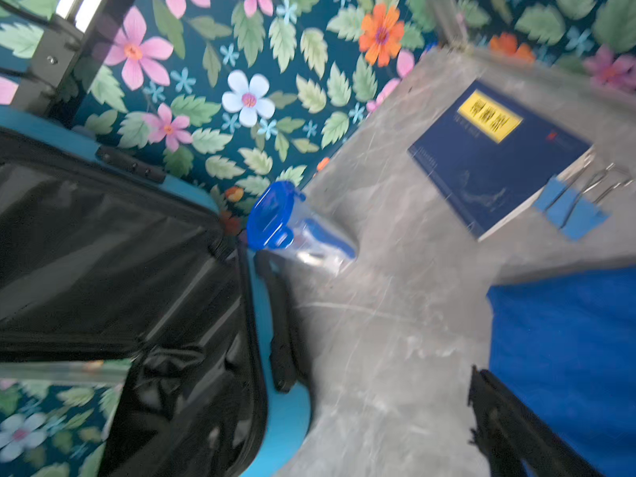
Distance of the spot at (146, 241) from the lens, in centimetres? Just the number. 45.2
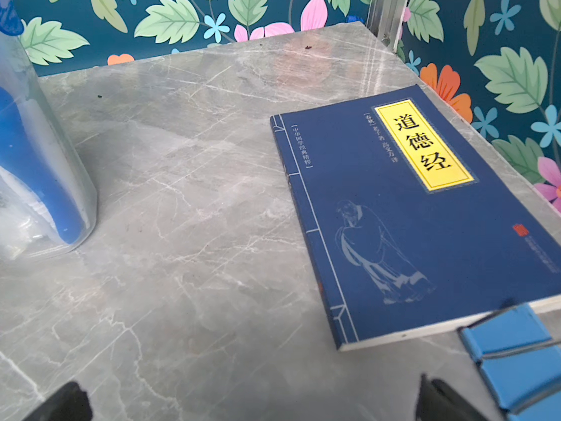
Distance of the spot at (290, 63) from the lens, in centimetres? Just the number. 37.4
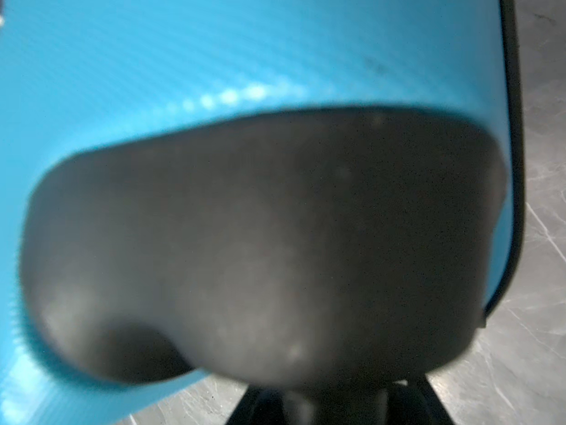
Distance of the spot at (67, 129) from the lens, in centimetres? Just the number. 6.2
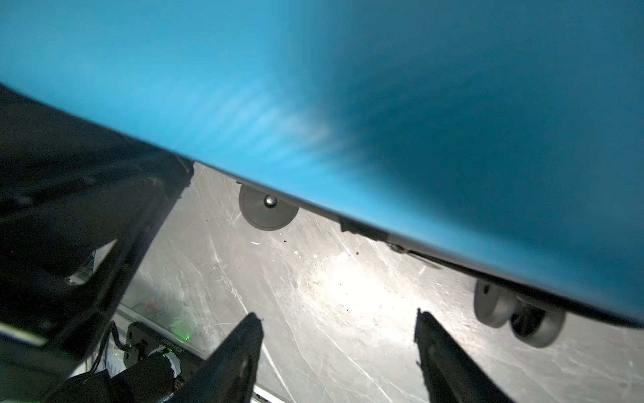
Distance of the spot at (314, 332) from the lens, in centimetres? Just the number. 27.9
